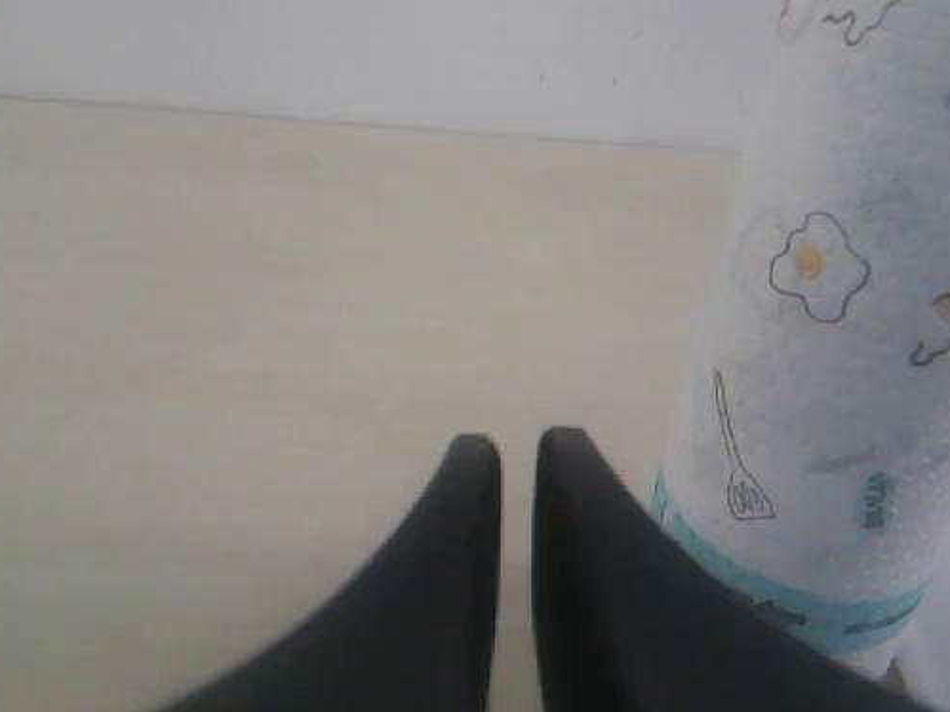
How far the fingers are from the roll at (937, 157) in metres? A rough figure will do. 0.12
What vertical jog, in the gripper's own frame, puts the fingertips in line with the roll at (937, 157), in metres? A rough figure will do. 0.03 up
